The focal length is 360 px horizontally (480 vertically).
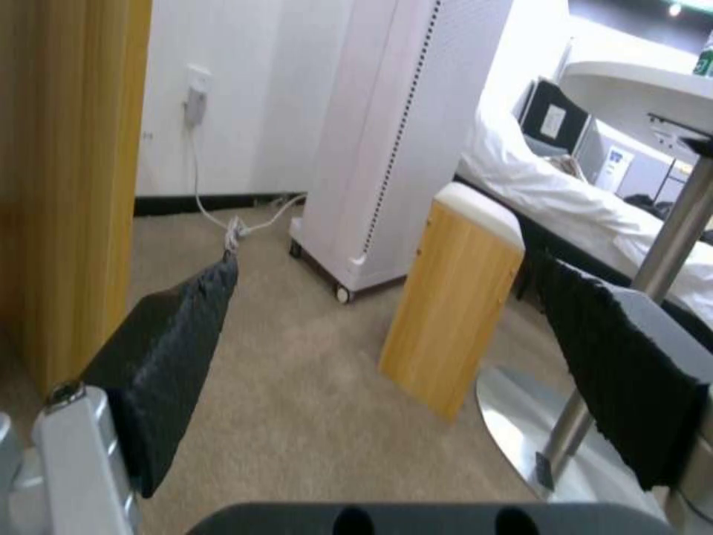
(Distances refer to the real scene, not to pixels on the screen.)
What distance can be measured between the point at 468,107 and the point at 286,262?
751 millimetres

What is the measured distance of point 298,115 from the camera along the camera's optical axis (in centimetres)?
148.8

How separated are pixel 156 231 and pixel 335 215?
541 mm

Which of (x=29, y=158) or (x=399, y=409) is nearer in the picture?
(x=29, y=158)

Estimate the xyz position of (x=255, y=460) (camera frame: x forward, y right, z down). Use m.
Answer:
(0.646, -0.185, 0.260)

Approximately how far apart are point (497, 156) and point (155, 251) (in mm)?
1616

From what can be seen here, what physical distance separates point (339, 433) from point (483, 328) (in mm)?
379

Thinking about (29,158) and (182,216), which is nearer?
(29,158)

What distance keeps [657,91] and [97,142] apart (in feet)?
2.970

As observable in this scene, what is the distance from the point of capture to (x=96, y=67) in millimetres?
357

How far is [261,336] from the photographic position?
2.964 ft

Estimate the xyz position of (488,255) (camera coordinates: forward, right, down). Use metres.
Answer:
(0.818, 0.296, -0.019)

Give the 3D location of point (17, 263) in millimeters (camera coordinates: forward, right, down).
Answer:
(553, -527, -5)

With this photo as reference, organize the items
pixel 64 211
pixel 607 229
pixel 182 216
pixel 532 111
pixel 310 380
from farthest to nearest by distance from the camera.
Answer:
pixel 532 111 > pixel 607 229 > pixel 182 216 > pixel 310 380 > pixel 64 211

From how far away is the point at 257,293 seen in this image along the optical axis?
1032 mm

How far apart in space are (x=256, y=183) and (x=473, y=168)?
1161mm

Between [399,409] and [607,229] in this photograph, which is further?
[607,229]

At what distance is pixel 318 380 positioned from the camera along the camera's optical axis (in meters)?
0.862

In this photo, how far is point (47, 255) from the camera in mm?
489

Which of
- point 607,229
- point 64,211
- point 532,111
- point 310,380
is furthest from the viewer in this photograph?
point 532,111

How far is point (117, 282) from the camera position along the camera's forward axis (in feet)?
1.386

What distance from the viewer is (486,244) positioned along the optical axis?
2.673 feet

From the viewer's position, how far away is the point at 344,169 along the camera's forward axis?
109.9cm
